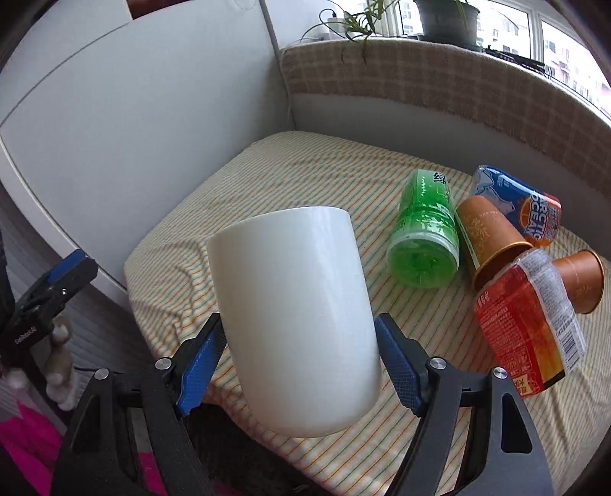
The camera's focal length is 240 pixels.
Q: Determine the distance from the striped table at (306,164) to point (109,177). Answer in mm. Tell me briefly.
A: ~372 mm
Q: Determine the distance from the plain white cup at (297,317) to point (172,134). Answer in mm. Tell me briefly.
A: ~473 mm
Q: Determine the distance from the green bottle at (424,229) to point (450,351). Answer in mm. Tell me briefly.
A: ~106 mm
Q: Determine the distance from point (274,190) to point (325,90). Answer in mm. Tell me briefly.
A: ~313 mm
Q: Determine the distance from point (368,119) to point (199,117). Answer in mm. Tell me briefly.
A: ~361 mm
Q: please estimate depth for point (199,117)
Answer in mm. Tell me briefly.
A: Roughly 401 mm from the viewpoint.
Q: What's the camera-distance offset of point (172,134) beyond the green bottle at (424,229) in mm? Tell me briefly.
A: Roughly 215 mm farther from the camera.
